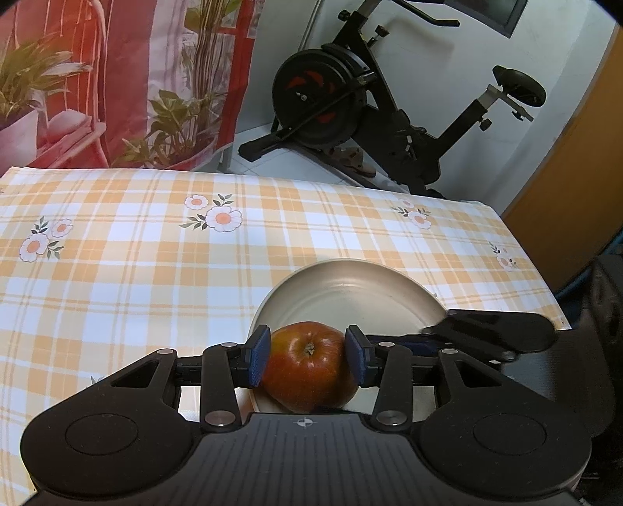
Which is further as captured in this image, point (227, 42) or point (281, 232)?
point (227, 42)

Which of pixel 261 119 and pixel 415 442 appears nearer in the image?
pixel 415 442

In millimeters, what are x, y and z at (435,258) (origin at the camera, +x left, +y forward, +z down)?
(-168, 347, -6)

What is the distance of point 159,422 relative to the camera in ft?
0.18

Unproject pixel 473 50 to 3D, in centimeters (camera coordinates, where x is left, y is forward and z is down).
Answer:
(-72.7, 84.1, -91.9)

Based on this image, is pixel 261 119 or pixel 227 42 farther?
pixel 261 119

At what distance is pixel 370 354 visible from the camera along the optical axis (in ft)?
0.36

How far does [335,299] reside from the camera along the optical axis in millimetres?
253

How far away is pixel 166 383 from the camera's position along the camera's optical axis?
0.240ft

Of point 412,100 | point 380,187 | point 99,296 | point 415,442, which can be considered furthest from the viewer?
point 380,187

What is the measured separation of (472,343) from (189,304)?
0.21 m

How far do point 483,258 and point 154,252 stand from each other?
0.43 m

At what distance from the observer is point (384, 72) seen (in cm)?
114.2

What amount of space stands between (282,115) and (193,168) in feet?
2.22

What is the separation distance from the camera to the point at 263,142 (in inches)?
50.58

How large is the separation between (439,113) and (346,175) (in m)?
0.55

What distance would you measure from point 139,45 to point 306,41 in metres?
1.13

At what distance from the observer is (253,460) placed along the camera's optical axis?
47mm

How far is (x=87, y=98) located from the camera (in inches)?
13.60

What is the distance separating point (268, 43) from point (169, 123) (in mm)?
835

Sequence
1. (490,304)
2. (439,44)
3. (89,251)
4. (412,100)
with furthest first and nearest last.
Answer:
1. (412,100)
2. (439,44)
3. (490,304)
4. (89,251)

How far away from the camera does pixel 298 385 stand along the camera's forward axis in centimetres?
14.7

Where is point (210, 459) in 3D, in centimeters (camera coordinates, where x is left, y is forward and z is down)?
(1.9, 4.6, 3.9)
